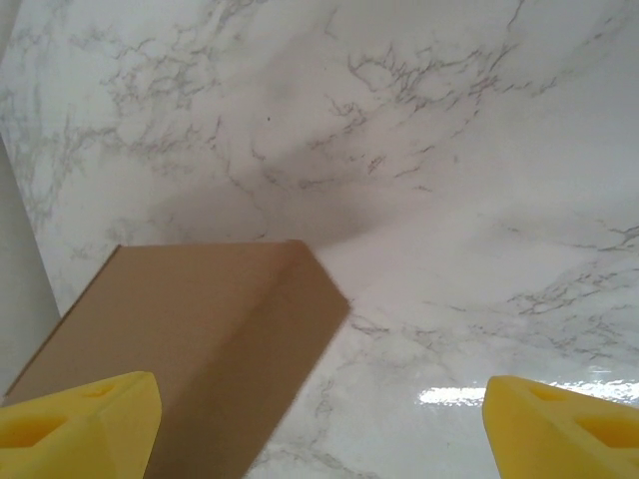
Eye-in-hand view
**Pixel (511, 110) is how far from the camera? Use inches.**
7.2 inches

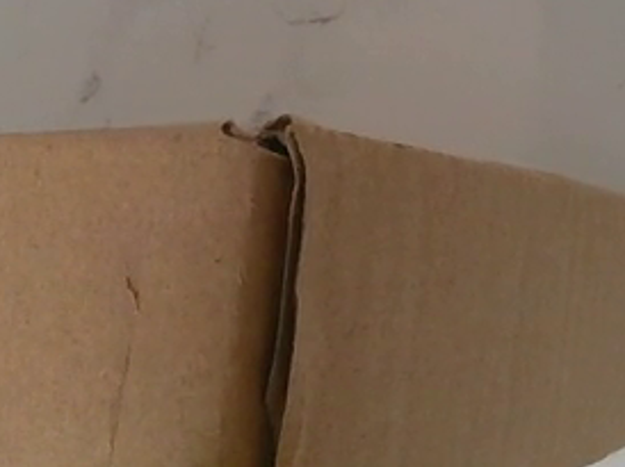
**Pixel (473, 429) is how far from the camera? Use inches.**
5.0 inches

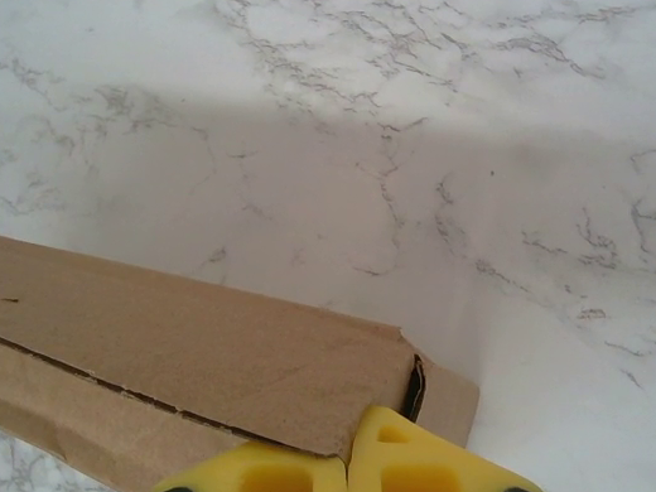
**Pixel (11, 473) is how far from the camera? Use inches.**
13.5 inches

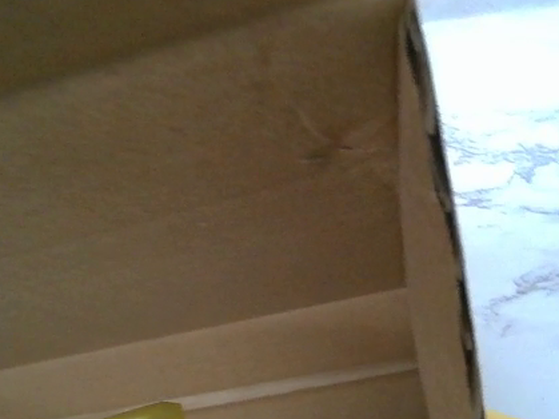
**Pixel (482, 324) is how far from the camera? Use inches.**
8.8 inches

